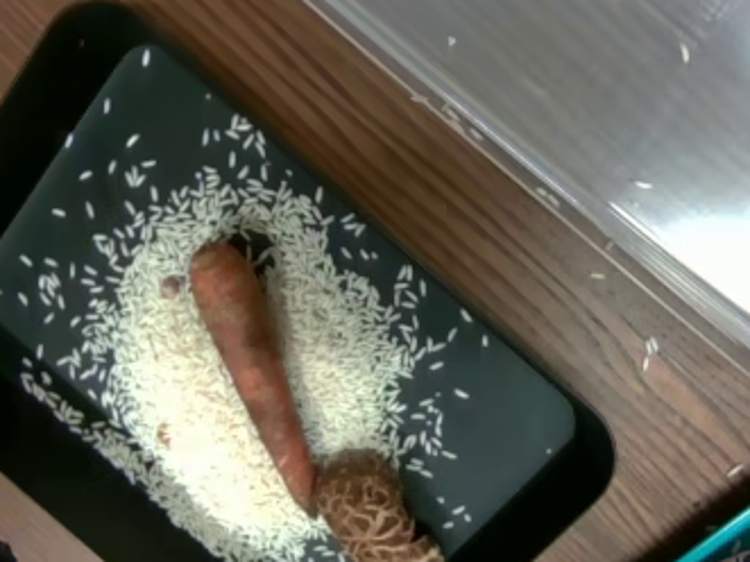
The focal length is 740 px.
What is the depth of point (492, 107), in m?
0.288
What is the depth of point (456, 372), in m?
0.313
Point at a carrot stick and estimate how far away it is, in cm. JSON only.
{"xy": [225, 286], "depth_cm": 29.6}
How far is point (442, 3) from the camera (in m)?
0.283
